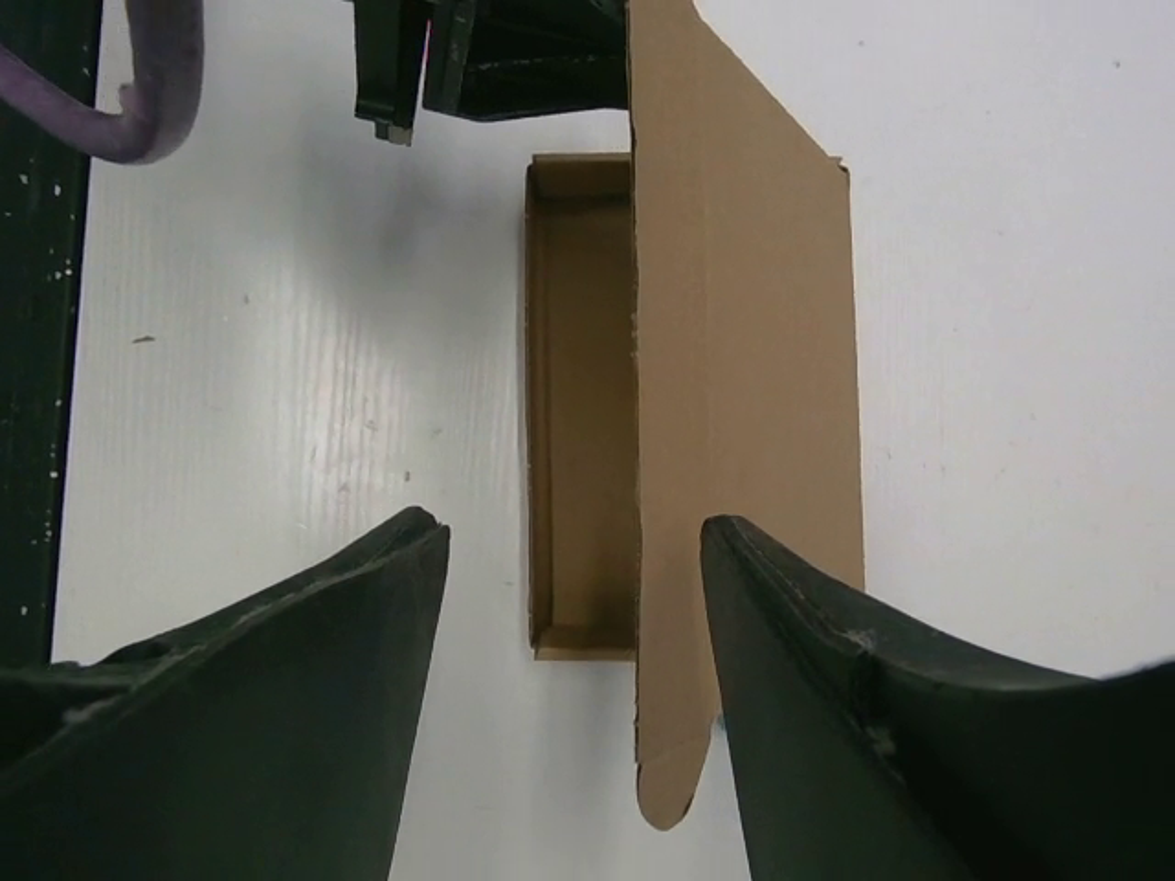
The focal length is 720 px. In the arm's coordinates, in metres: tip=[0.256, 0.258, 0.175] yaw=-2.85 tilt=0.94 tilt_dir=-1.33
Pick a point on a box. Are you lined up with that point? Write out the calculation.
Box: pixel (691, 322)
Going straight down, the gripper lands at: (552, 506)
Offset right in the picture ≈ 0.032 m
Offset up in the picture ≈ 0.050 m
Picture right, in the arm's axes = (cos(yaw), sin(yaw)) = (cos(-2.85), sin(-2.85)) = (-0.958, -0.287)
Picture up, in the arm's axes = (-sin(yaw), cos(yaw)) = (0.287, -0.958)
Move = offset right · picture right + offset up · picture up = 0.032 · (-0.958, -0.287) + 0.050 · (0.287, -0.958) = (-0.016, -0.057) m
Goal = tip + move = (0.256, 0.258) + (-0.016, -0.057) = (0.240, 0.201) m
Distance to move = √((-0.016)² + (-0.057)²) = 0.059 m
Lined up (within 0.02 m)? 0.059 ≥ 0.02, so no
